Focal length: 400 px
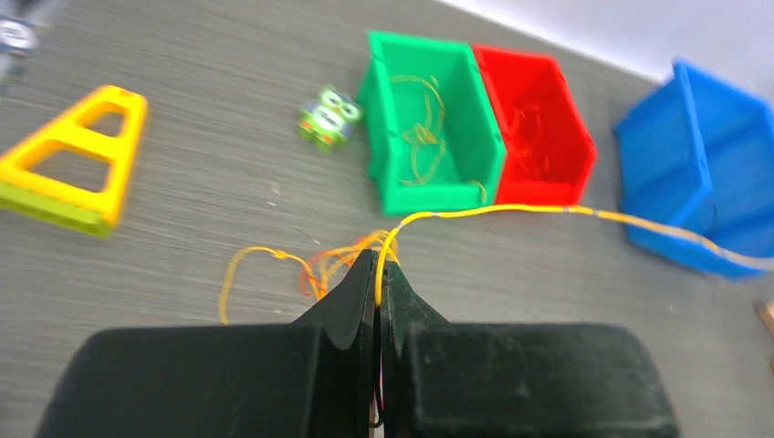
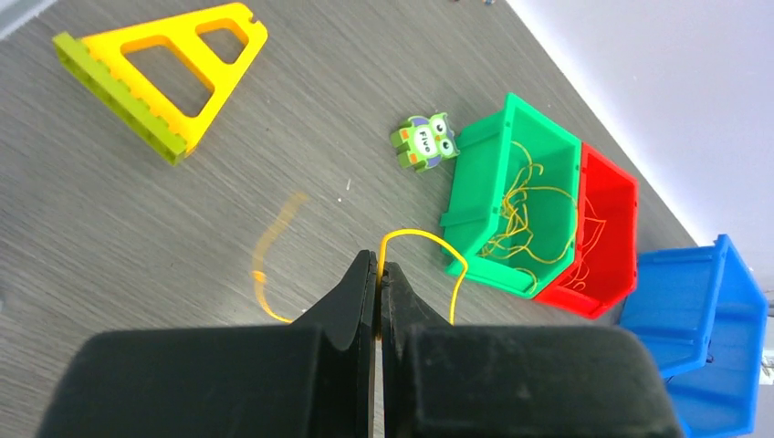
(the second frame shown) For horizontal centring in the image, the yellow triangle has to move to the right.
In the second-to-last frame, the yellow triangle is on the left.
